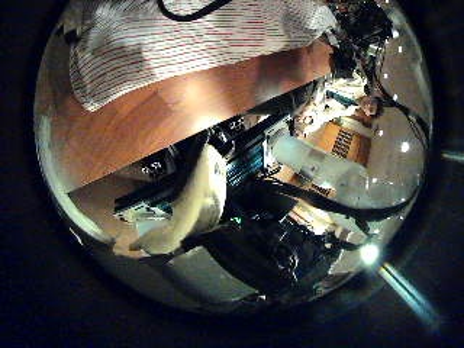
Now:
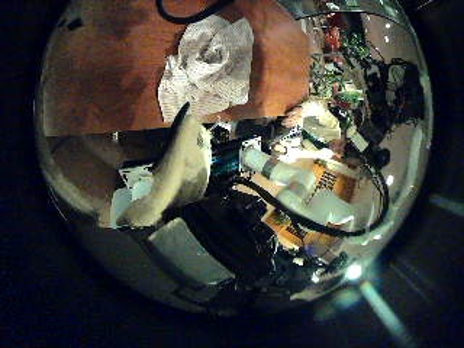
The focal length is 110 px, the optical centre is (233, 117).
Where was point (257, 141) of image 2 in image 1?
[284, 123]
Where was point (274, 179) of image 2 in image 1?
[320, 181]
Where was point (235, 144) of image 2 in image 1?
[258, 136]
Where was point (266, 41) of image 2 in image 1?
out of view
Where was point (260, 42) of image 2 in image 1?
out of view
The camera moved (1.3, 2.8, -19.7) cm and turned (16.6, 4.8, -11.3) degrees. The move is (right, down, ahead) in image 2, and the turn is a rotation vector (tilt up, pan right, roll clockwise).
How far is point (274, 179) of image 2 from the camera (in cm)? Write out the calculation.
In image 1: (320, 181)
Lens distortion: too large to triangulate
Depth by eye ≈ 35.9 cm
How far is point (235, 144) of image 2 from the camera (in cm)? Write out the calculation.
In image 1: (258, 136)
Lens distortion: small
With the camera's turn undone = (258, 136) rotated by (-16.6, -4.8, 11.3) degrees = (243, 175)
Disparity in y = 175 - 144 = 31 px
Pixels from centre = 175 - 117 = 58 px
Depth = (focal length × move down - pixels from centre × move ahead) / disparity = (110 × 2.8 - 58 × (-19.7)) / 31 = (308 - (-1142.6)) / 31 = 1450.6 / 31 = 46.8 cm
